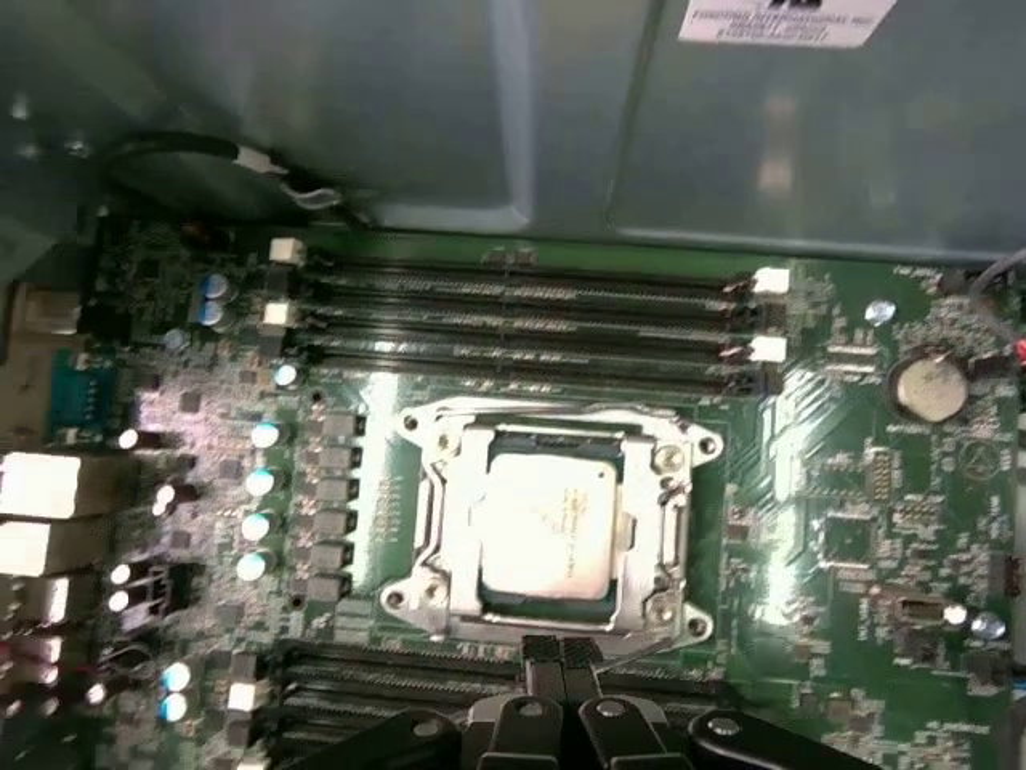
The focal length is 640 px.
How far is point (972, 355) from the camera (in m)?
0.199
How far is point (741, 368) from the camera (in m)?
0.194
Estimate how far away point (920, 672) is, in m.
0.191
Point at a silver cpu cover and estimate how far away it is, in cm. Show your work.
Pixel: (557, 504)
Endpoints: (419, 514), (686, 535)
Span in pixels = √((686 - 419)² + (535 - 514)²) = 268 px
True span ≈ 8.2 cm
Depth = focal length · true span / span in pixels = 640 · 8.2 / 268 = 19.6 cm
